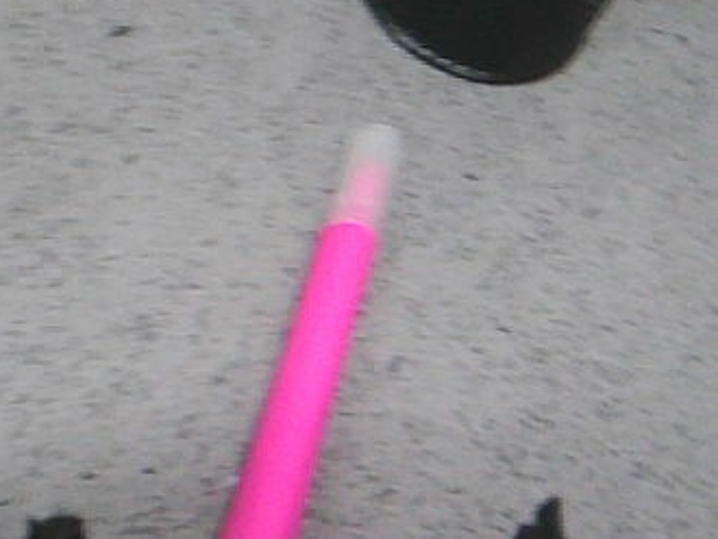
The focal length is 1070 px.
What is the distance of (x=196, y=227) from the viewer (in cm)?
28.4

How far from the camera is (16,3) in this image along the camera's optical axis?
0.991ft

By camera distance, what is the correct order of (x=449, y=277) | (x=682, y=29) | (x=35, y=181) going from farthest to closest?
(x=682, y=29) → (x=449, y=277) → (x=35, y=181)

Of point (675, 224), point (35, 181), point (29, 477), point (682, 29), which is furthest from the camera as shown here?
point (682, 29)

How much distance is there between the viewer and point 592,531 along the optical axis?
274 mm

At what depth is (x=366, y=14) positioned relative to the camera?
34.0 cm

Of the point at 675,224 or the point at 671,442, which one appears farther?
the point at 675,224

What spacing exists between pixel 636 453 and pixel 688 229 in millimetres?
80

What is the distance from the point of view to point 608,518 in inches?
10.90

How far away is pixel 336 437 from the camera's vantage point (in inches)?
10.49

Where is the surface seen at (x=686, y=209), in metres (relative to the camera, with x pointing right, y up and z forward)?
(0.100, 0.018, 0.337)

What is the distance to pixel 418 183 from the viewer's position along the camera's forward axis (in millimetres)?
313

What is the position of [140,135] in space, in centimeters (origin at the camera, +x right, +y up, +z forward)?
(-6.0, 3.7, 29.3)

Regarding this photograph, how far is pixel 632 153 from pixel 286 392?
0.150 metres

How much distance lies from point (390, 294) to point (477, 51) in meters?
0.087

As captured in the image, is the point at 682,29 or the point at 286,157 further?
the point at 682,29

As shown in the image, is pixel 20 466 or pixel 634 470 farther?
pixel 634 470

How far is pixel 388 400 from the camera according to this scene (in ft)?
0.905

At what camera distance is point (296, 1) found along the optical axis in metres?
0.334

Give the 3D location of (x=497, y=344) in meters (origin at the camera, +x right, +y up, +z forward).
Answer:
(0.037, -0.020, 0.293)

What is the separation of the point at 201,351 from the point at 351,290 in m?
0.041

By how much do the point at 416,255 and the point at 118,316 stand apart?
86 mm
